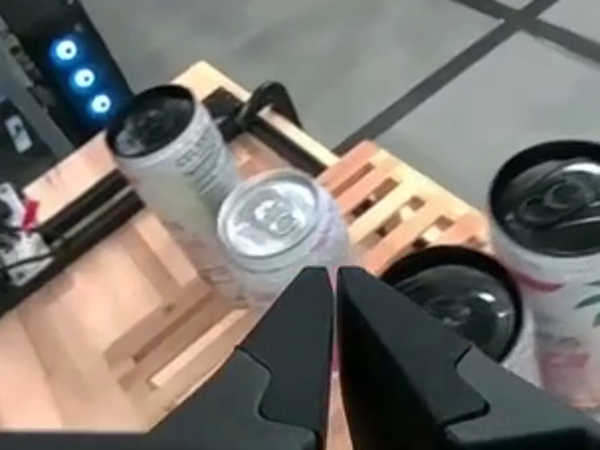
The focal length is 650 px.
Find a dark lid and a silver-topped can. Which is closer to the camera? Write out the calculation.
Dark lid: at (569, 185), depth: about 23.6 cm
Silver-topped can: at (282, 226), depth: about 31.2 cm
Depths: 23.6 < 31.2
Answer: dark lid
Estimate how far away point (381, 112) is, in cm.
197.7
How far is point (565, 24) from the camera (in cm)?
196.2
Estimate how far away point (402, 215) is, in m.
0.450
